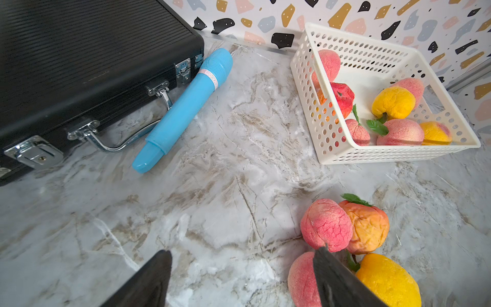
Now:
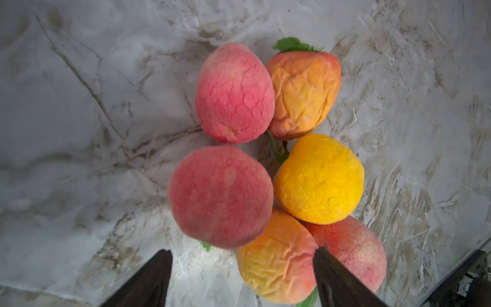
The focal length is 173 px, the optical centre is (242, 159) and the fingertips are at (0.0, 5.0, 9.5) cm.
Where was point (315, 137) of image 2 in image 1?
[378, 256]
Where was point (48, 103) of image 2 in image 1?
[234, 215]
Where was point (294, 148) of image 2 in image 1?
[364, 261]
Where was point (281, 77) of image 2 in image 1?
[353, 217]
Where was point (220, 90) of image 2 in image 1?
[328, 225]
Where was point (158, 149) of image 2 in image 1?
[277, 248]
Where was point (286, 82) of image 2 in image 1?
[356, 221]
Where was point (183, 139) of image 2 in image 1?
[290, 243]
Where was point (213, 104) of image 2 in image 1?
[323, 231]
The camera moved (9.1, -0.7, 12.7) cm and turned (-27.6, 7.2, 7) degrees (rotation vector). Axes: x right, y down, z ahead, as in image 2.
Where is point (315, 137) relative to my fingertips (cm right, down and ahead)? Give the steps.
Match in image 1: (378, 256)
Lens distortion: small, but non-square pixels can throw off triangulation
Depth by eye ≈ 13.6 cm
Right of the camera = (x - centre x) * depth / focal length = (315 - 242) * 13.6 / 173 = 5.7 cm
Down from the camera = (y - centre y) * depth / focal length = (137 - 159) * 13.6 / 173 = -1.7 cm
From the fingertips = (right, down, depth) - fingertips = (5.7, -1.7, 13.6) - (0.0, 5.0, 9.5) = (5.7, -6.7, 4.1) cm
Between the fingers? no
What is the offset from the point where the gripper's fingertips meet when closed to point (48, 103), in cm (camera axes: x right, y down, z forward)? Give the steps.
Match in image 1: (234, 215)
Lens distortion: small
Without the rotation = (234, 215) rotated by (27.6, -7.2, -7) degrees = (214, 132)
Disparity in x = 214 - 48 = 166 px
Pixels from centre = 214 - 242 = -28 px
Depth = (focal length * move right - pixels from centre * move ahead) / disparity = (173 * 9.1 - (-28) * 12.7) / 166 = (1574.3 - (-355.6)) / 166 = 1929.9 / 166 = 11.6 cm
Right of the camera ≈ -13.0 cm
Down from the camera ≈ -3.6 cm
From the fingertips = (right, down, depth) - fingertips = (-13.0, -3.6, 11.6) - (0.0, 5.0, 9.5) = (-13.0, -8.6, 2.1) cm
Between the fingers? no
